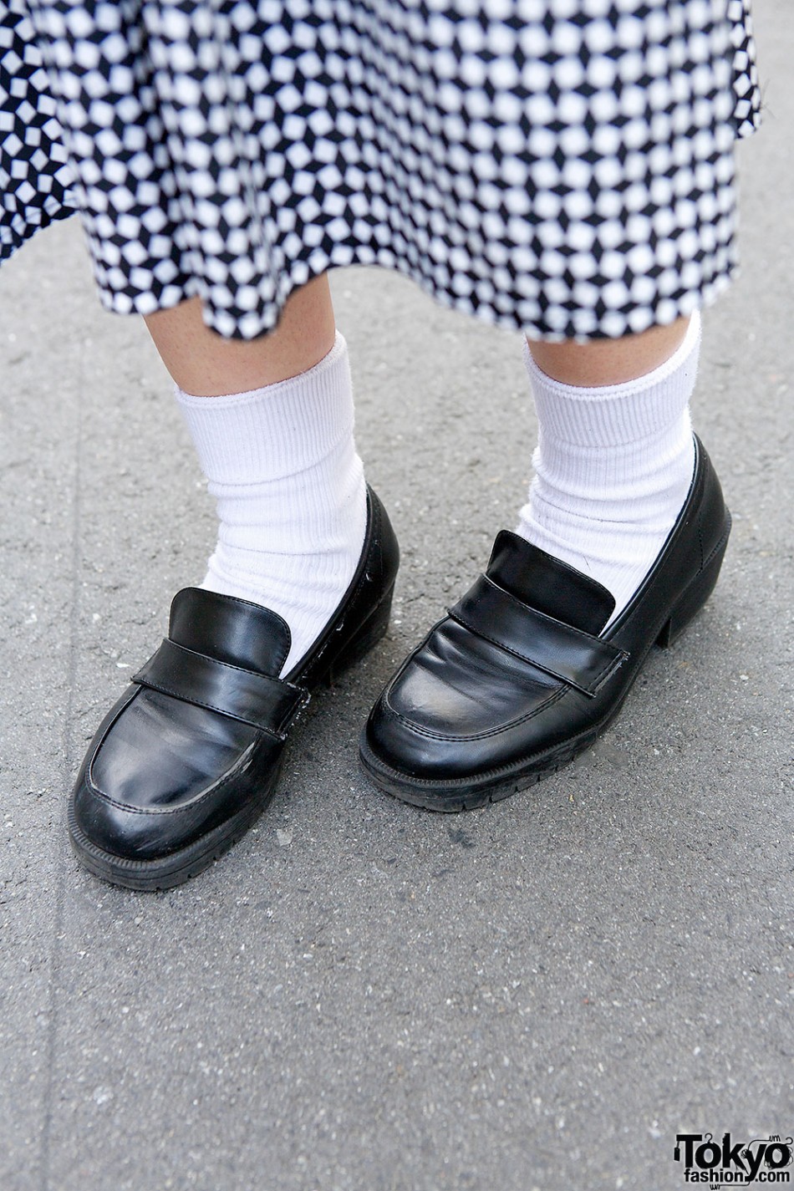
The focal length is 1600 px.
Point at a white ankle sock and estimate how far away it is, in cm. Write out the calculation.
Pixel: (286, 495)
Opposite edges: (281, 383), (293, 666)
Size in pixels = √((293 - 281)² + (666 - 383)²) = 283 px
Real size ≈ 13.8 cm
Distance from the camera = focal length · real size / size in pixels = 1600 · 13.8 / 283 = 78.0 cm
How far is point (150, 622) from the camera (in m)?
0.914
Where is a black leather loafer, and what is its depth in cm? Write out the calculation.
Pixel: (211, 726)
Opposite edges: (89, 866), (389, 523)
Size in pixels = √((389 - 89)² + (866 - 523)²) = 456 px
Real size ≈ 21.7 cm
Distance from the camera = focal length · real size / size in pixels = 1600 · 21.7 / 456 = 76.1 cm
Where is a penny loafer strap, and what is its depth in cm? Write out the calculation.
Pixel: (537, 638)
Opposite edges: (460, 599), (613, 673)
Size in pixels = √((613 - 460)² + (673 - 599)²) = 170 px
Real size ≈ 8.2 cm
Distance from the camera = focal length · real size / size in pixels = 1600 · 8.2 / 170 = 77.2 cm
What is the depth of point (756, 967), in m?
0.714
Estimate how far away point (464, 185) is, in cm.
61.3
